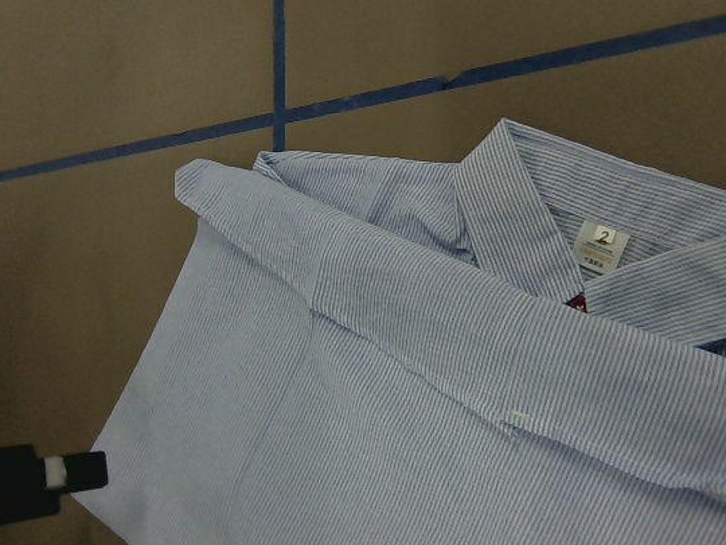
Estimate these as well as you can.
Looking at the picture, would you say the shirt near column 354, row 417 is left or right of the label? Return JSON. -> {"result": "left"}
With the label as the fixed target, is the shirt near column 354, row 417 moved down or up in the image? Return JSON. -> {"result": "up"}
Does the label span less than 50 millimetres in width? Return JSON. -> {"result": true}
